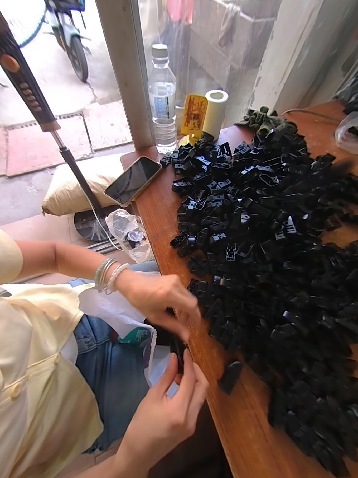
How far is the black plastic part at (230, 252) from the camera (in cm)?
32.6
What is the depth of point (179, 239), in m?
0.351
